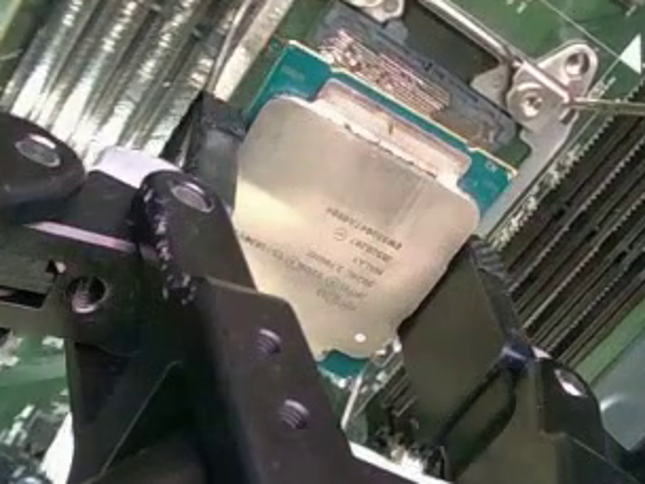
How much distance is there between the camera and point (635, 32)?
191 mm

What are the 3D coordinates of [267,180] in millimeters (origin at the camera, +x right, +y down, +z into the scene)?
(-9, -10, 140)

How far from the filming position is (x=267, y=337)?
8.9cm

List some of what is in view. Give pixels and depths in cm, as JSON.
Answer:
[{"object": "cpu", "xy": [358, 246], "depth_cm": 14.7}]

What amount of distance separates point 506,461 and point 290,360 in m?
0.041

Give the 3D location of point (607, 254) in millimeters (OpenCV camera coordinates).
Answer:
(71, 3, 212)

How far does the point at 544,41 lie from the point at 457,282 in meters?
0.073

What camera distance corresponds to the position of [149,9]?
7.18 inches

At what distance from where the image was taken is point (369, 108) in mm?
140

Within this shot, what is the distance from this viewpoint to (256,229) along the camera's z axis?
144 millimetres

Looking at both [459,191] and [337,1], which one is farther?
[337,1]

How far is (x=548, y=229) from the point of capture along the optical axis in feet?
0.682

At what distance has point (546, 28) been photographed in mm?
190

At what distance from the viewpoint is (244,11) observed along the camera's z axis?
0.184 metres

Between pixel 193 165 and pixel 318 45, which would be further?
pixel 318 45

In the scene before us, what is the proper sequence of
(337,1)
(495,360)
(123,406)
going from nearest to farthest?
(123,406) → (495,360) → (337,1)

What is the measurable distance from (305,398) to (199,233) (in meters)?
0.032
